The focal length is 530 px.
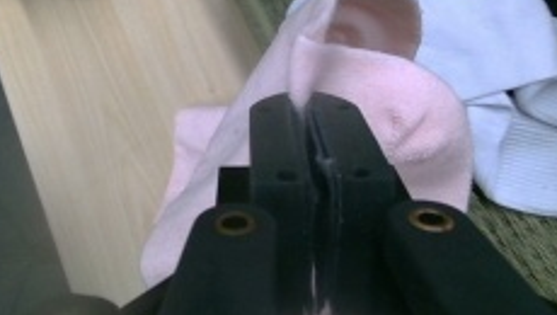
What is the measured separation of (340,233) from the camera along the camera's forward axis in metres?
0.081

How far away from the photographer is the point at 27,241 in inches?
19.24

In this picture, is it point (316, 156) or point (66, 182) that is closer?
point (316, 156)

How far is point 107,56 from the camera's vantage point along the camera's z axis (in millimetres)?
394

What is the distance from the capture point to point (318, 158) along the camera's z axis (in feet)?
0.292

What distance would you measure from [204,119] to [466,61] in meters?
0.172

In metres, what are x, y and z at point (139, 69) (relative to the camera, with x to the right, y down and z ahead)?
(-0.105, -0.067, 0.389)

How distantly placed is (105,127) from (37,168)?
0.061 meters

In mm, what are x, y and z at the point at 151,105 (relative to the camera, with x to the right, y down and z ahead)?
(-94, -39, 384)

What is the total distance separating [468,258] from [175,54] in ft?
1.140

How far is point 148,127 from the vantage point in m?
0.381

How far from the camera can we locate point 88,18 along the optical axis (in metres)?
0.401

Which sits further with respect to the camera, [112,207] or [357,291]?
[112,207]

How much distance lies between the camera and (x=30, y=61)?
403mm

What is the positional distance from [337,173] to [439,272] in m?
0.023

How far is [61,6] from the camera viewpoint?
40.7cm

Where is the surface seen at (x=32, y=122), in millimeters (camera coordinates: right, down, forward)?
(-189, -27, 395)

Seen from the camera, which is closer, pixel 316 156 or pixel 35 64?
pixel 316 156

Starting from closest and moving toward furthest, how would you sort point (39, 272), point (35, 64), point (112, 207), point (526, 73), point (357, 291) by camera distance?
point (357, 291) → point (526, 73) → point (112, 207) → point (35, 64) → point (39, 272)

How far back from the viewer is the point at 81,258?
0.375 metres

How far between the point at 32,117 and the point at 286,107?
13.68 inches

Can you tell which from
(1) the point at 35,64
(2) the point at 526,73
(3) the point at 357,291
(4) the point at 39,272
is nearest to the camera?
(3) the point at 357,291
